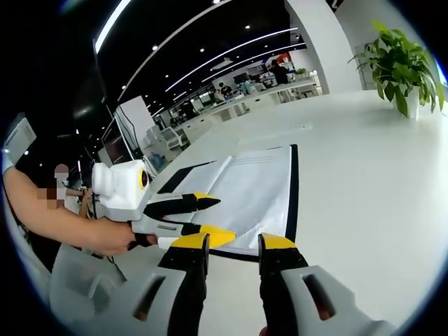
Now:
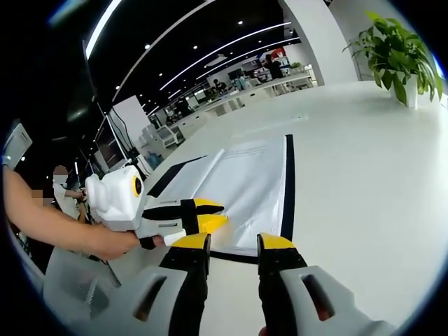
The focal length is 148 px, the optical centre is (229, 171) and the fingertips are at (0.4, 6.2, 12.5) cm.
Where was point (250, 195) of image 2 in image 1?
[256, 201]
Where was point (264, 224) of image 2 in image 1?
[271, 227]
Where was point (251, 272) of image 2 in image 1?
[252, 271]
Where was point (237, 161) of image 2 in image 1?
[244, 168]
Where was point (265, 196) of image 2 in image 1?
[271, 202]
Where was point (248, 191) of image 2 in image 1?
[254, 197]
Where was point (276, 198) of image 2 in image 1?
[281, 204]
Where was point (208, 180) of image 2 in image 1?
[217, 185]
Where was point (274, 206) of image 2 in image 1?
[280, 212]
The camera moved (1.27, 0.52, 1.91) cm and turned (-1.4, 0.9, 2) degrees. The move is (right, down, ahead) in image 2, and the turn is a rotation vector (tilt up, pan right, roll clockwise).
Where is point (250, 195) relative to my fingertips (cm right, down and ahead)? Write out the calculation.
In image 1: (256, 201)
Lens distortion: small
Corrected for the turn = (256, 201) rotated by (1.4, -0.9, -2) degrees = (254, 196)
Parallax in x = 254 - 250 = 4 px, too small to triangulate
Depth ≈ 23.3 cm
Right of the camera ≈ 3.2 cm
Down from the camera ≈ 3.9 cm
From the fingertips = (right, down, depth) - fingertips = (3.2, 3.9, 23.3) - (0.4, 6.2, 12.5) = (2.8, -2.3, 10.8) cm
Would closing now pinch that exact spot? no
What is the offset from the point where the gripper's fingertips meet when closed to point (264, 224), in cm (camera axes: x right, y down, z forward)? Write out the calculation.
In image 1: (271, 227)
Lens distortion: small
Corrected for the turn = (271, 227) rotated by (1.4, -0.9, -2) degrees = (270, 221)
Parallax in x = 270 - 264 = 6 px, too small to triangulate
Depth ≈ 17.3 cm
Right of the camera ≈ 4.4 cm
Down from the camera ≈ 6.6 cm
From the fingertips = (right, down, depth) - fingertips = (4.4, 6.6, 17.3) - (0.4, 6.2, 12.5) = (4.0, 0.4, 4.8) cm
Would closing now pinch that exact spot? no
